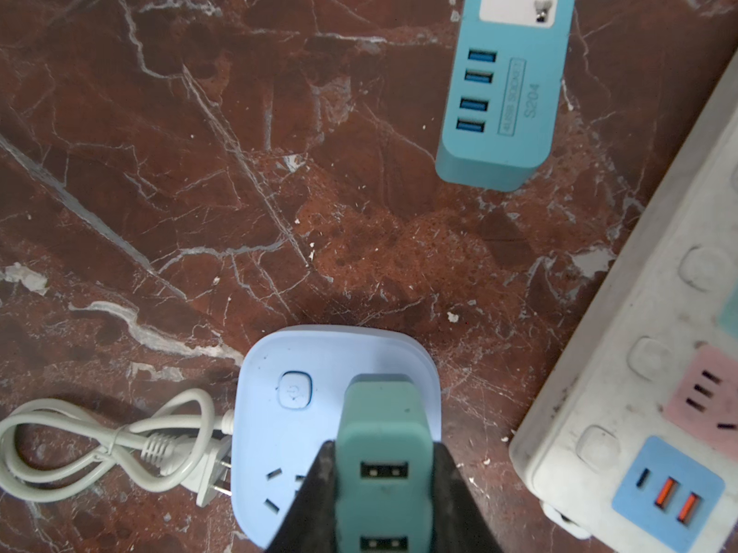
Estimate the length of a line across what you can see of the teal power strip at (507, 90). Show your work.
True size ≈ 4.9 cm
Edge pixels: (450, 80), (558, 99)
Size in the image = sqrt((558 - 450)^2 + (99 - 80)^2) = 110 px
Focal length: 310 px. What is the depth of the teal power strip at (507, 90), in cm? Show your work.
Distance from the camera = focal length * true size / size in the image = 310 * 4.9 / 110 = 13.8 cm
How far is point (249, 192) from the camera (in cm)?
18.6
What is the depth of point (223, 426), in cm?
16.1
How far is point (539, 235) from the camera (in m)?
0.169
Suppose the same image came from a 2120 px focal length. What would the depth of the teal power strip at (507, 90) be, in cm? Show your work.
Distance from the camera = focal length * true size / size in the image = 2120 * 4.9 / 110 = 94.4 cm
